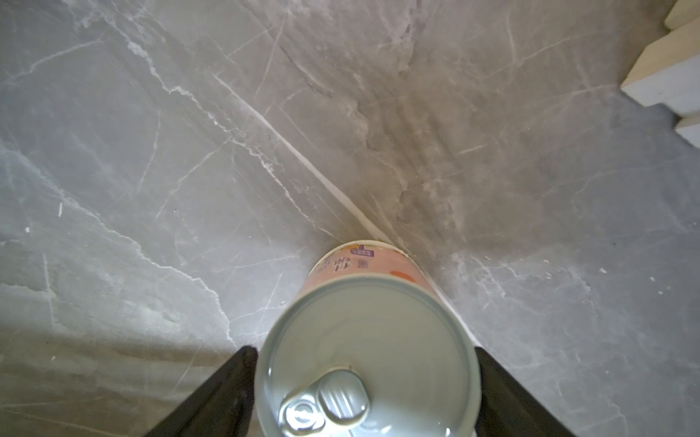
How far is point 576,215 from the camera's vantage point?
0.462 ft

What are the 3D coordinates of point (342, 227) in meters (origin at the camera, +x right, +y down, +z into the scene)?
(-0.008, 0.004, 0.142)

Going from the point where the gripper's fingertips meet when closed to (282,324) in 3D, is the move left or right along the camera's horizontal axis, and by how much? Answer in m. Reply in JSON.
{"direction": "left", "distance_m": 0.026}

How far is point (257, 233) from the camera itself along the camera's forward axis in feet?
0.467

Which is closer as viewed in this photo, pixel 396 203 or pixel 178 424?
pixel 178 424

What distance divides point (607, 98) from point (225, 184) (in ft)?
0.714

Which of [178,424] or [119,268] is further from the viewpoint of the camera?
[119,268]

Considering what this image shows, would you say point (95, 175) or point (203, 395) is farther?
point (95, 175)

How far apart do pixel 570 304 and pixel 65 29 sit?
318mm

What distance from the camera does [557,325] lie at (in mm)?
147

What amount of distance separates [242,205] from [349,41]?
103 mm

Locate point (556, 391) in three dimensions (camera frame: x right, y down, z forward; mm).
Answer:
(122, 98, 150)

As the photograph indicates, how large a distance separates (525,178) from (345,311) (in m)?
0.125

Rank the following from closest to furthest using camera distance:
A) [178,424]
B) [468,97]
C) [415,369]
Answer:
1. [178,424]
2. [415,369]
3. [468,97]

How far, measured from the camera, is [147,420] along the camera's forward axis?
0.501 feet

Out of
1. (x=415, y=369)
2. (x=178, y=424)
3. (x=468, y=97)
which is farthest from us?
(x=468, y=97)

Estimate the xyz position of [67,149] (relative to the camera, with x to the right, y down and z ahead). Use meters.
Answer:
(-0.163, -0.037, 0.139)

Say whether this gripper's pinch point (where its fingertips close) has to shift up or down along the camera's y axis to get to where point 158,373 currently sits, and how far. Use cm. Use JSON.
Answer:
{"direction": "down", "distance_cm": 3.7}

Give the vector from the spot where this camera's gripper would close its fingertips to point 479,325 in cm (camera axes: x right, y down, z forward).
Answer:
(7.2, 0.8, 5.1)

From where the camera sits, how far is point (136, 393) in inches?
5.95

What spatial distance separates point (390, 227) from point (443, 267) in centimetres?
3.8

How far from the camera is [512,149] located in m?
0.138

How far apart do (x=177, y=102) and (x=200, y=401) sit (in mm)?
139

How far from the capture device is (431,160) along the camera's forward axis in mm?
139

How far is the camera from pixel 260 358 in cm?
8.3

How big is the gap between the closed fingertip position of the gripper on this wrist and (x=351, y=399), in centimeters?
1.2

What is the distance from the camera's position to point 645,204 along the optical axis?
0.460ft
